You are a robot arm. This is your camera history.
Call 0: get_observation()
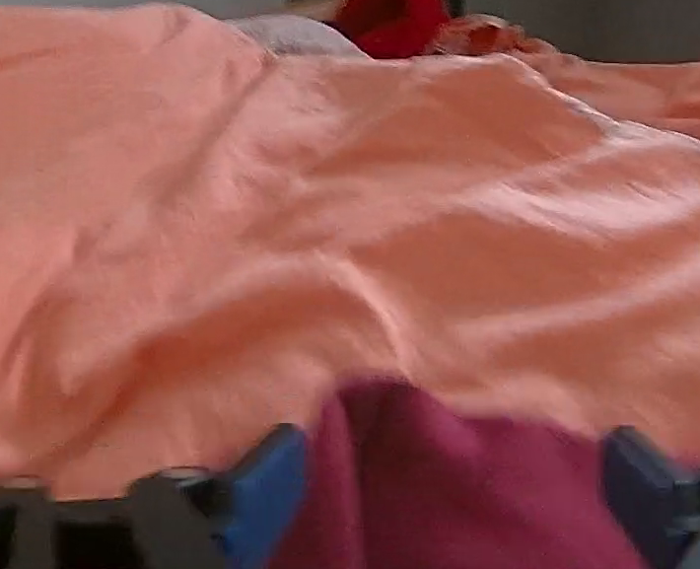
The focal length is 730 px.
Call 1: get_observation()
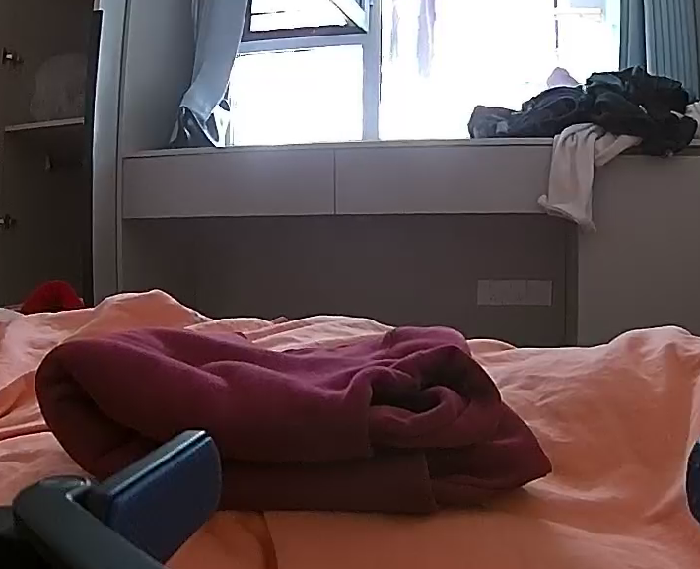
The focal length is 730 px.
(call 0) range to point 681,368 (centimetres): 28.2
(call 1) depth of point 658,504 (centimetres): 38.9
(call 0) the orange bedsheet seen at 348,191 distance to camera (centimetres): 44.5
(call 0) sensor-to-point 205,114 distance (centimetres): 64.6
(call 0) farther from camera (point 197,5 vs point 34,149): point 197,5
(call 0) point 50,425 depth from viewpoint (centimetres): 32.1
